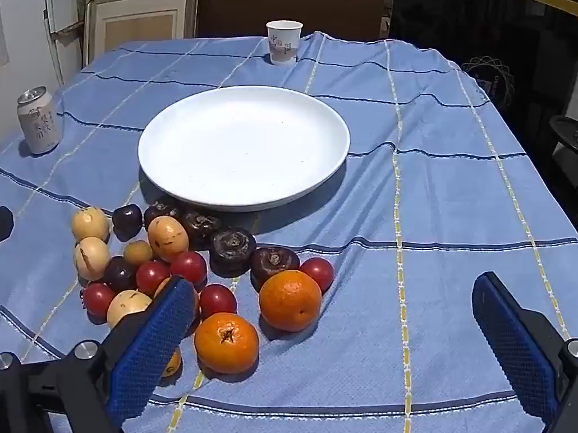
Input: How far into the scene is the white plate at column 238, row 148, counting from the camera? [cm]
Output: 42.6 cm
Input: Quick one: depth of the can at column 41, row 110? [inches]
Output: 14.0 in
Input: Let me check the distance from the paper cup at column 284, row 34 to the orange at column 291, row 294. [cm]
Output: 54.7 cm
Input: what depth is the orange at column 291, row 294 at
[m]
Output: 0.237 m
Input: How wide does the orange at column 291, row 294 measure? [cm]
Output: 4.6 cm
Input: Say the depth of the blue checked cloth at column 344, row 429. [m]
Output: 0.188 m
